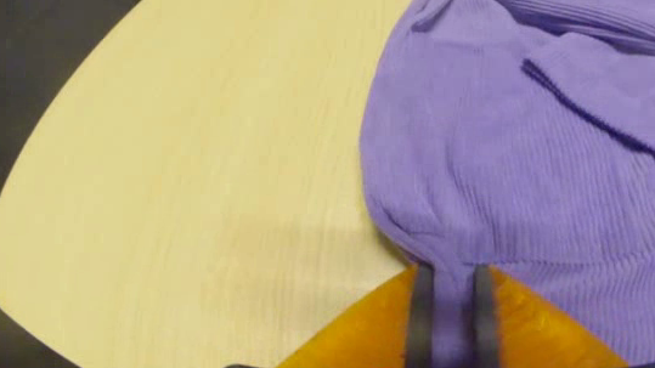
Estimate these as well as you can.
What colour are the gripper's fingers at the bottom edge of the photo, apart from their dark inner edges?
They are orange.
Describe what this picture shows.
A gripper with orange fingers reaches towards a purple ribbed piece of clothing or cloth lying on a pale table with a curved edge.
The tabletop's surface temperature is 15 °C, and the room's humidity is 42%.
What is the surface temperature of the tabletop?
15 °C
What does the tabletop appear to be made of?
It appears to be made of wood or a wood-effect laminate.
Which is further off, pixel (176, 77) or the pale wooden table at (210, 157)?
pixel (176, 77)
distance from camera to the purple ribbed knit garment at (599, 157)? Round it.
around 16 centimeters
